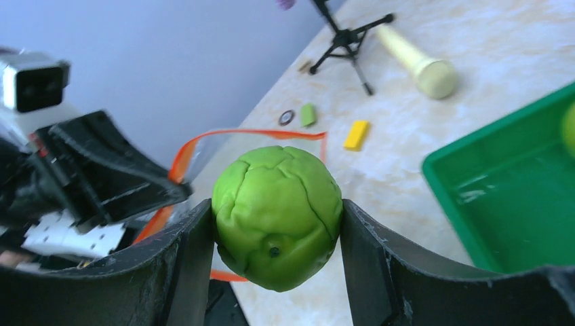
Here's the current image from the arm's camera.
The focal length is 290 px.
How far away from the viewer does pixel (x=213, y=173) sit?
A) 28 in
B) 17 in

A) 28 in

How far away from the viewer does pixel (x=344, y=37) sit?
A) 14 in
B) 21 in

B) 21 in

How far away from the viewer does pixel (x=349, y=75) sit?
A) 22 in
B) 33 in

A) 22 in

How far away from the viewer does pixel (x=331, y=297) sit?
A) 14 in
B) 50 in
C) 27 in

A) 14 in

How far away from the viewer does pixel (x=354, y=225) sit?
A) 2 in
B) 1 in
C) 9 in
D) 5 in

D) 5 in

